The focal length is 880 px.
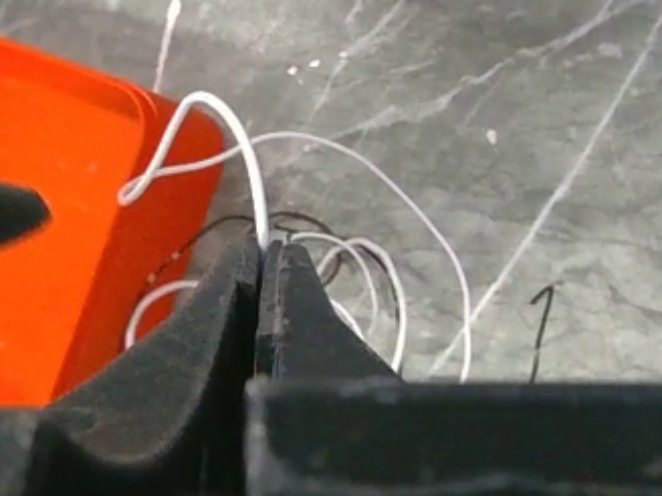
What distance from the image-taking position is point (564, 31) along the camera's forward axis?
33.3cm

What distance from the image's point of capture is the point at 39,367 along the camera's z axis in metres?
0.417

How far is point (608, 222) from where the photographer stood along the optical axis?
1.062 feet

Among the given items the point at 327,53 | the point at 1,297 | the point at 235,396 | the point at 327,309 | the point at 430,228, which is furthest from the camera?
the point at 1,297

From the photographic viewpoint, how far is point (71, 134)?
42.0 cm

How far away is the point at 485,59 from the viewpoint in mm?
345

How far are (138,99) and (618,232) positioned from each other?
0.188 metres

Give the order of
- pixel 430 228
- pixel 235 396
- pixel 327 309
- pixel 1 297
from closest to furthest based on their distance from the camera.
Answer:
pixel 235 396 → pixel 327 309 → pixel 430 228 → pixel 1 297

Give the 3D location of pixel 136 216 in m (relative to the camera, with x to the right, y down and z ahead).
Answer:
(-0.077, -0.013, 0.345)

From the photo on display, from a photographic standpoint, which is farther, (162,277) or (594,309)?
(162,277)

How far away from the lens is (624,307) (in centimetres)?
32.0

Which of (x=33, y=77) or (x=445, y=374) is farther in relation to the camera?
(x=33, y=77)

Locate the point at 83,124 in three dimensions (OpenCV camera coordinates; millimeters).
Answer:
(-120, -60, 418)

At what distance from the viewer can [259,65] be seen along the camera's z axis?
1.262ft

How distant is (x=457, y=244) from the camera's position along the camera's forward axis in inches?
13.58

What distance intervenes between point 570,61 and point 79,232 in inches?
9.25

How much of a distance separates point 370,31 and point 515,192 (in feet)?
0.305

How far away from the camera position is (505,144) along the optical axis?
1.115ft

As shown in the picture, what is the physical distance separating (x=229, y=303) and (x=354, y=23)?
0.913 ft

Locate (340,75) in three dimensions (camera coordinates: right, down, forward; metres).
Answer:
(0.004, -0.074, 0.369)

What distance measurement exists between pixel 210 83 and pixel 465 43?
11.8 cm

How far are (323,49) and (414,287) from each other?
109 mm
